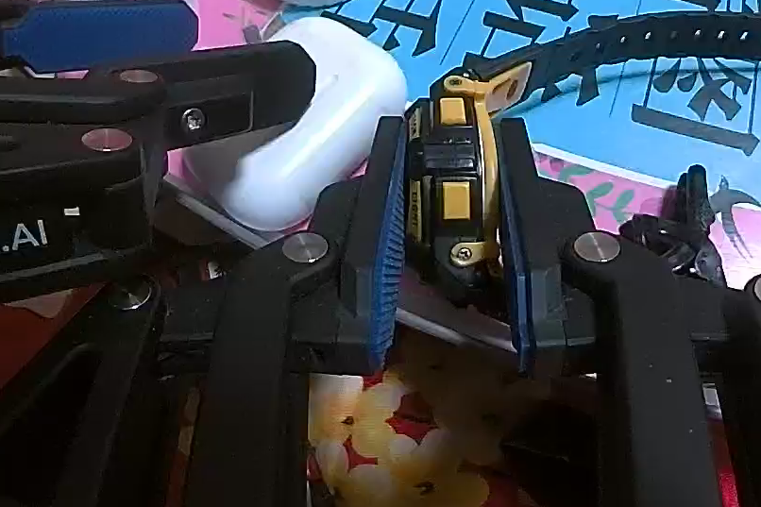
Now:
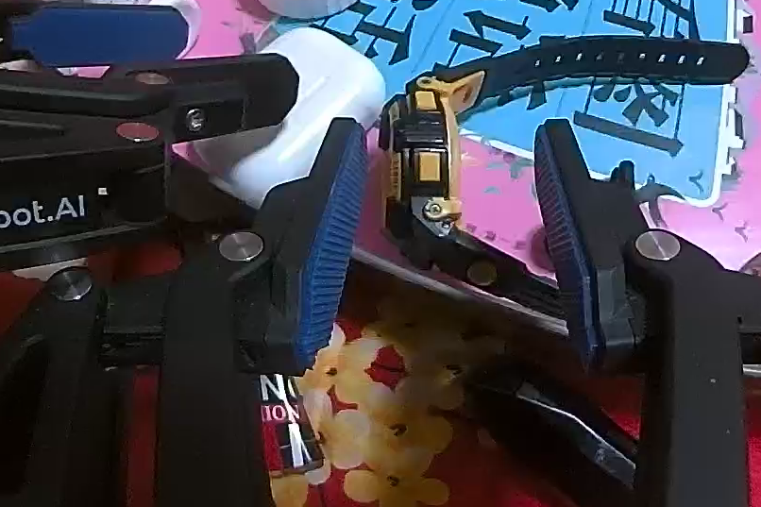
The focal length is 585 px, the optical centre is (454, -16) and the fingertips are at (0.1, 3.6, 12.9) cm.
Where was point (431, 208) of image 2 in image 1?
[460, 252]
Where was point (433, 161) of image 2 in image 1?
[461, 193]
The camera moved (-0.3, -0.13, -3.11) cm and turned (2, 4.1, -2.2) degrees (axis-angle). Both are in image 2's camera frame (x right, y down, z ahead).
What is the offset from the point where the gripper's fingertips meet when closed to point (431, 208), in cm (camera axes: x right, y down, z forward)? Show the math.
Match in image 1: (460, 252)
Lens distortion: large, but it has little effect on this depth
With the camera's turn undone = (460, 252) rotated by (-2, -4.1, 2.2) degrees = (407, 277)
Shift in y = 277 - 208 = 69 px
Pixels from centre = 277 - (-16) = 293 px
Depth = (focal length * move down - pixels from centre * move ahead) / shift = (585 * (-0.13) - 293 * (-3.11)) / 69 = (-76.05 - (-911.23)) / 69 = 835.18 / 69 = 12.1 cm
Right of the camera: about -0.5 cm
Down from the camera: about 4.9 cm
Offset = (right, down, depth) - fingertips = (-0.5, 4.9, 12.1) - (0.1, 3.6, 12.9) = (-0.6, 1.3, -0.8) cm
Between the fingers? yes
